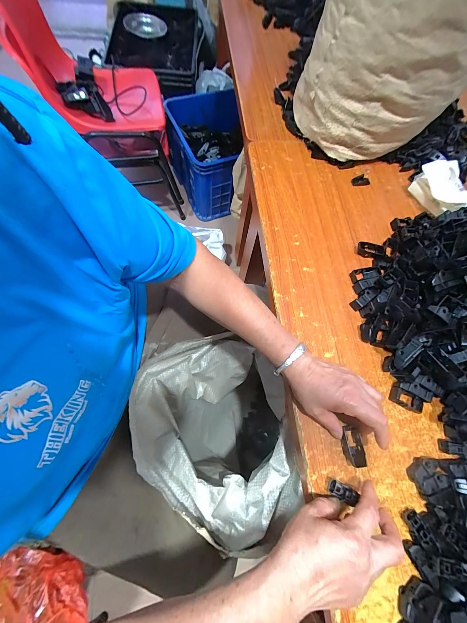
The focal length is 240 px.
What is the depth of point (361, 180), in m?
0.523
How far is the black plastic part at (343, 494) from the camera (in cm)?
31.9
